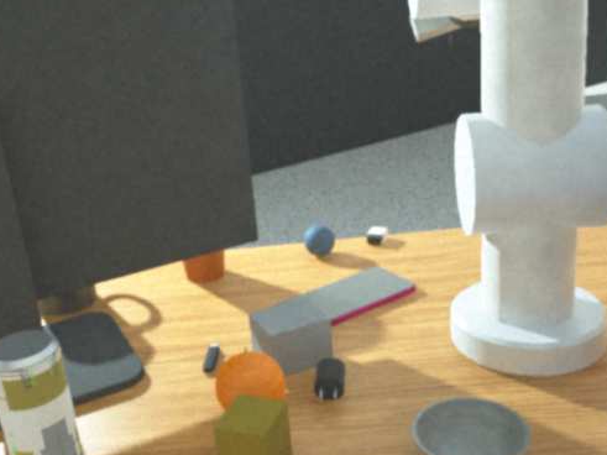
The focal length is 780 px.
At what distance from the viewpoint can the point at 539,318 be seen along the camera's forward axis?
2.369 ft

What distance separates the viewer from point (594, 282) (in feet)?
2.881

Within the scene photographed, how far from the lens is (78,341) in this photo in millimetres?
820

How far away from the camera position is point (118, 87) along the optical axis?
736mm

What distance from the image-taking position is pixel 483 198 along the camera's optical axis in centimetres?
66.8

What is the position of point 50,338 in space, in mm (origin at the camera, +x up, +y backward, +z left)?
(-82, -571, 187)

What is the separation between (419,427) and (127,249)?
1.125 feet

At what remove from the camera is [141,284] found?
37.96 inches

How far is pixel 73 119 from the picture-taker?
72.5 cm

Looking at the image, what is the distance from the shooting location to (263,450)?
1.910 ft

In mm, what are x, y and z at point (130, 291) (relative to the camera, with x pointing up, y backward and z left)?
(-78, -950, 212)
